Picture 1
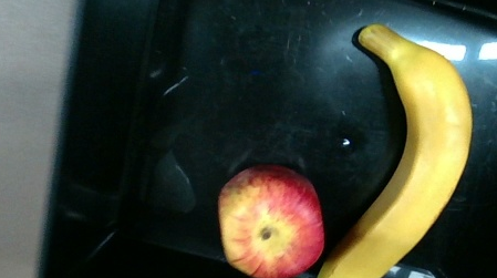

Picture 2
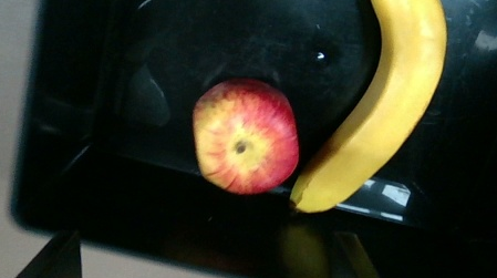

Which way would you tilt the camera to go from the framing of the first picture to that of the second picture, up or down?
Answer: down
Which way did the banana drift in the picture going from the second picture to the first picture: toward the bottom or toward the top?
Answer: toward the bottom
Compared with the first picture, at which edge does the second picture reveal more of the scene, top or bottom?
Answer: bottom
